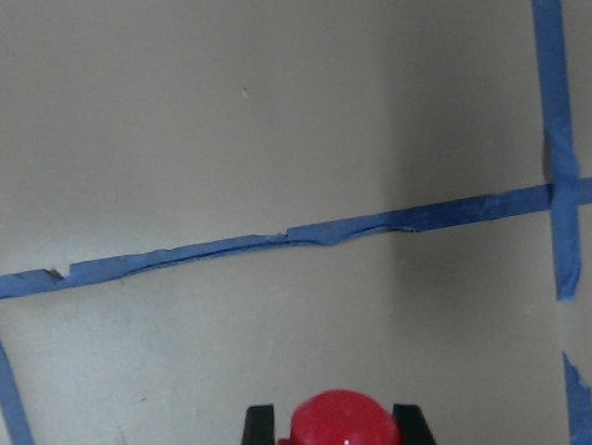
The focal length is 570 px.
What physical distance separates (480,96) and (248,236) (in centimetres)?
10.1

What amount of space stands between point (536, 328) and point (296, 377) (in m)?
0.099

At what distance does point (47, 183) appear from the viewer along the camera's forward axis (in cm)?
22.3

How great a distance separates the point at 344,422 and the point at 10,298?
0.549 feet

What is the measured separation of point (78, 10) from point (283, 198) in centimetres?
10.1

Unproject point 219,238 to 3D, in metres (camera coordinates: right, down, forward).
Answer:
(-0.030, 0.006, 0.225)

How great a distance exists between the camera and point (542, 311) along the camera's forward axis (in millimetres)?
227

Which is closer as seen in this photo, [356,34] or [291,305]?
[356,34]

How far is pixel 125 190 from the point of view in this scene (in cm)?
22.3

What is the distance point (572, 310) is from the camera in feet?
0.742

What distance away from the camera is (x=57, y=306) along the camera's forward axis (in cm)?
23.4

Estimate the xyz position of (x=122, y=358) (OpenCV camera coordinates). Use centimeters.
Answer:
(-7.2, 5.7, 23.8)

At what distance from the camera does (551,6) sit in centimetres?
20.2

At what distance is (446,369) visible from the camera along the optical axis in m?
0.233

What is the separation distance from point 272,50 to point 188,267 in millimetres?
90

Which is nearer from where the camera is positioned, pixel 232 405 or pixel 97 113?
pixel 97 113

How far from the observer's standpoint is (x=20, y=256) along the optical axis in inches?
9.06

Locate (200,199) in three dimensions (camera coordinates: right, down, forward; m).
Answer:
(-0.037, -0.009, 0.223)

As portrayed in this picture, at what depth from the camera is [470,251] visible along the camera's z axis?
0.730 feet

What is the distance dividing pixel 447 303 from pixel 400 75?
0.090 meters
